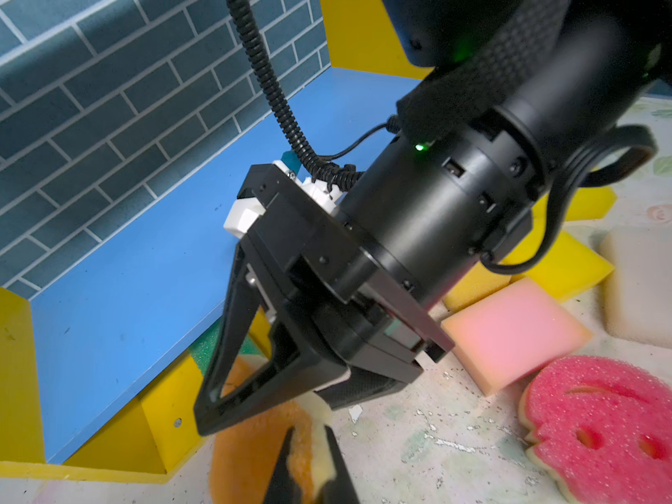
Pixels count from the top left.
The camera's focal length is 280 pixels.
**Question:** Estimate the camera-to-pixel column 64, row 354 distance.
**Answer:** 23.0 cm from the camera.

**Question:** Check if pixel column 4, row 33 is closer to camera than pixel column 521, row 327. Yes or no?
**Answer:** no

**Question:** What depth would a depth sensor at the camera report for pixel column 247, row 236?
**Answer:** 11.5 cm, roughly.

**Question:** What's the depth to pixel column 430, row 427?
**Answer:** Looks like 27.3 cm.

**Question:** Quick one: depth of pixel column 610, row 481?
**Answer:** 20.6 cm.

